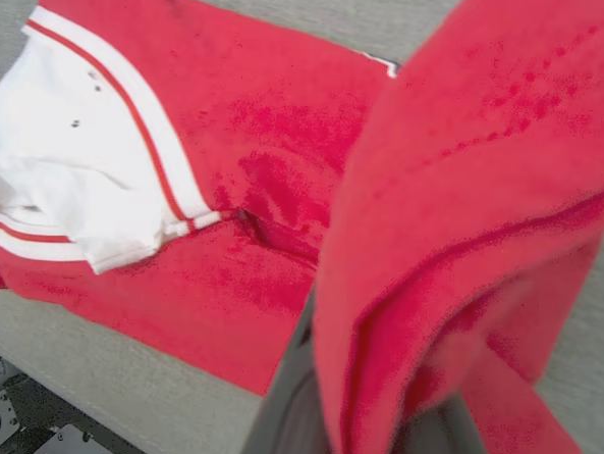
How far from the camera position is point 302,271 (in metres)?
0.198

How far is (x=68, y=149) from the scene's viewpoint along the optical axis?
24.5 cm

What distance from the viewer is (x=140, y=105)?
23.4 centimetres

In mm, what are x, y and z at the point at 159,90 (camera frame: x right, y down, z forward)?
(-63, -61, 233)

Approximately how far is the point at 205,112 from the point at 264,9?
0.059 metres

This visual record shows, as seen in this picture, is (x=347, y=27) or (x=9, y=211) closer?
(x=347, y=27)

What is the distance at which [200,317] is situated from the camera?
216 millimetres

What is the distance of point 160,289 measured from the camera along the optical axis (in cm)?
22.6

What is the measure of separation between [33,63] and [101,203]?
0.089 meters

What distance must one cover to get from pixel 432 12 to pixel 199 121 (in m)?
0.109

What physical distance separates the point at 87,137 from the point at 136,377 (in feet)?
0.383

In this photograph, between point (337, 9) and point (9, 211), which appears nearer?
point (337, 9)

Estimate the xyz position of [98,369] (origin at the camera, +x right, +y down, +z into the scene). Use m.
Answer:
(-0.103, 0.072, 0.264)

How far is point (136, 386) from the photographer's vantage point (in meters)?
0.252

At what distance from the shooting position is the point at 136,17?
0.246 metres

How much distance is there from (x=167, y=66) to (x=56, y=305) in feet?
0.458

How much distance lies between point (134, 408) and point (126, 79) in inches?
6.22

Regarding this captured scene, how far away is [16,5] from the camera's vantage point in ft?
1.028

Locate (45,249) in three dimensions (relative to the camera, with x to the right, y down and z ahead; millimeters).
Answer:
(-122, 10, 250)

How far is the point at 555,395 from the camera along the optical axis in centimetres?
16.9

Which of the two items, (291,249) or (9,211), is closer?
(291,249)
